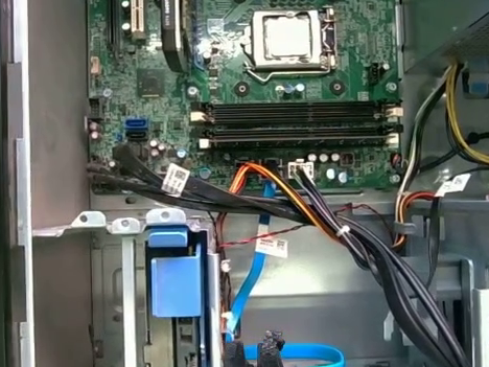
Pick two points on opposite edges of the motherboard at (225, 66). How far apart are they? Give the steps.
Real size ≈ 24.3 cm
Edge pixels: (88, 66), (397, 66)
Size in the image = 397 − 88 = 309 px
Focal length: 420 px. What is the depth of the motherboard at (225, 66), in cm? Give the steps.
Depth = focal length × real size ÷ size in the image = 420 × 24.3 ÷ 309 = 33.0 cm
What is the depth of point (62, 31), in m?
0.28
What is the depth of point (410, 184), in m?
0.32
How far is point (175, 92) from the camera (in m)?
0.32
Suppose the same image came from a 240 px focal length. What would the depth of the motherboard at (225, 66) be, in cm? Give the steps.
Depth = focal length × real size ÷ size in the image = 240 × 24.3 ÷ 309 = 18.9 cm
